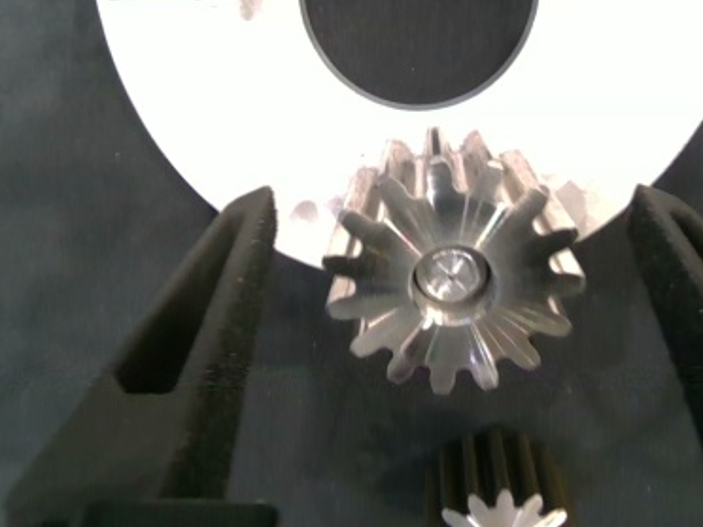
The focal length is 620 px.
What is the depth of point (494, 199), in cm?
10.6
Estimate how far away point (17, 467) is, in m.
0.189
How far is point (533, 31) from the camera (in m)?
0.133
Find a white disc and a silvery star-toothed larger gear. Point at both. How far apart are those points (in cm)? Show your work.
White disc: pixel (600, 99), depth ≈ 13.7 cm
Silvery star-toothed larger gear: pixel (452, 263), depth ≈ 11.3 cm
Gap across the image ≈ 5.0 cm
Depth gap = 13.7 - 11.3 = 2.4 cm
Distance = sqrt(gap across the image^2 + depth gap^2) = sqrt(5.0^2 + 2.4^2) = 5.5 cm
